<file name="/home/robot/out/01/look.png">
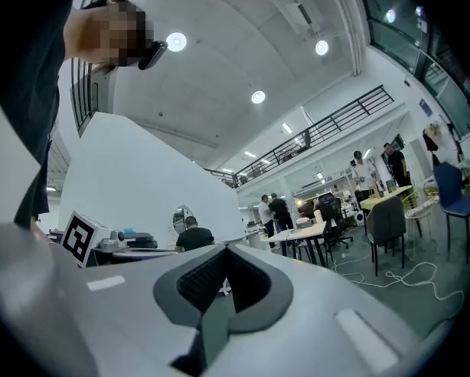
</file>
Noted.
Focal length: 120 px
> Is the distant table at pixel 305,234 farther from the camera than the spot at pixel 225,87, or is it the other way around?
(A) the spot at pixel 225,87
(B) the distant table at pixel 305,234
A
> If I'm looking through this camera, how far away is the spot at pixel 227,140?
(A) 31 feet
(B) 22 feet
B
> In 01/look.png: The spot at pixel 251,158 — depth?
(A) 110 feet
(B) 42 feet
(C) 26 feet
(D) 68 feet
C
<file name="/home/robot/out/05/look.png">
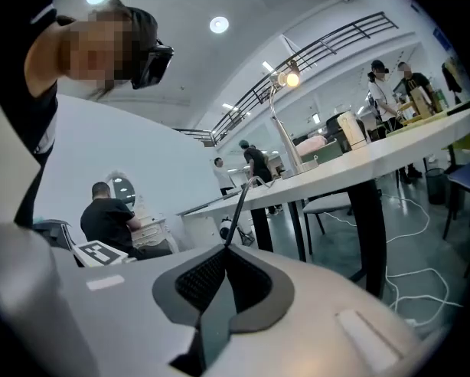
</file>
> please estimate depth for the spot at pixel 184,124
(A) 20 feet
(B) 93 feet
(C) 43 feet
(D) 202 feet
A
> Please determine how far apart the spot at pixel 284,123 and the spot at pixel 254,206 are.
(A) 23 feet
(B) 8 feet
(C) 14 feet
C
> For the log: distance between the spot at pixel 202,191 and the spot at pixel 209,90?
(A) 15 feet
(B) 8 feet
A
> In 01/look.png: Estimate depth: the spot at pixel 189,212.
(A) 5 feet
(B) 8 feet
B
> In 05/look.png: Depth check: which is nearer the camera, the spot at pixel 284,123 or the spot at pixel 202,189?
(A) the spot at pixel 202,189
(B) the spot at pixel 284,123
A
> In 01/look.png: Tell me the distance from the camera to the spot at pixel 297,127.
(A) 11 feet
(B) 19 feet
B
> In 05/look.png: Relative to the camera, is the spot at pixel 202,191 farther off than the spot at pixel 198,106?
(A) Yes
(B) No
B
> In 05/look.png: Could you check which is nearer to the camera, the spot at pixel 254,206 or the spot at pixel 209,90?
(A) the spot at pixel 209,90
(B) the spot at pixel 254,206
B
